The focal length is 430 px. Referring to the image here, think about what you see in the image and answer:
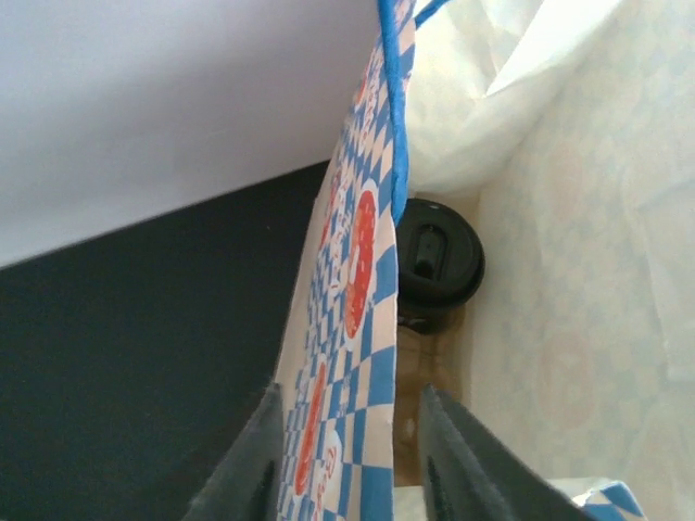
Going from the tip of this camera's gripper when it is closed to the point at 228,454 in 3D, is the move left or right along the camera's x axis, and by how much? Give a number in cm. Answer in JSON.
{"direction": "left", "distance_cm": 1.8}

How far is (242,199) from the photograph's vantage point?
41.0 centimetres

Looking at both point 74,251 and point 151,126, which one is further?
point 74,251

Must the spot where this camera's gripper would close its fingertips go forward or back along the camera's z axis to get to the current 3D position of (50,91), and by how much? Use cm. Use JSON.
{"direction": "forward", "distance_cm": 14.7}

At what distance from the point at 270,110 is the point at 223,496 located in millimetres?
329

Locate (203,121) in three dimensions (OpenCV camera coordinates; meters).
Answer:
(-0.109, -0.107, 0.318)

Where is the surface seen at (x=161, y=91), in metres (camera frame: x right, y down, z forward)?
(-0.123, -0.113, 0.278)

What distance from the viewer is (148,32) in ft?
0.783

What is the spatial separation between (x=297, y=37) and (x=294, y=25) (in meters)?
0.010

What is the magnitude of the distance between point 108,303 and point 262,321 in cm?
12.7

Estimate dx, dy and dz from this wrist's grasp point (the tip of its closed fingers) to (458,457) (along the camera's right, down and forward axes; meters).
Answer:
(0.016, -0.004, -0.033)

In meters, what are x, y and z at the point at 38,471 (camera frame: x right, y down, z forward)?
(-0.218, 0.147, 0.297)

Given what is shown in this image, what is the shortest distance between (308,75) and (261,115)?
0.163ft

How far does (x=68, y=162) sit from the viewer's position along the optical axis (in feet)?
0.960

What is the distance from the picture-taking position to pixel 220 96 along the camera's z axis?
0.305 metres

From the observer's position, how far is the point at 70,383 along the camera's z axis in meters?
0.322

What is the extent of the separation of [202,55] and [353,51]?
0.117 meters

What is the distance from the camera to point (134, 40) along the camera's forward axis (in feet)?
0.785

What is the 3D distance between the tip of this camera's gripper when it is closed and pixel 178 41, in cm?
25.0

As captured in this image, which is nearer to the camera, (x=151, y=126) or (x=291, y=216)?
(x=151, y=126)

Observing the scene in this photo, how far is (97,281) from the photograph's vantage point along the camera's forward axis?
355mm

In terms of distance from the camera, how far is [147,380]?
1.088 ft

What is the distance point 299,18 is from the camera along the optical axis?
278 mm

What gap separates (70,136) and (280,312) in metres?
0.200

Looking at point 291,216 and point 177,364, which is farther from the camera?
point 291,216
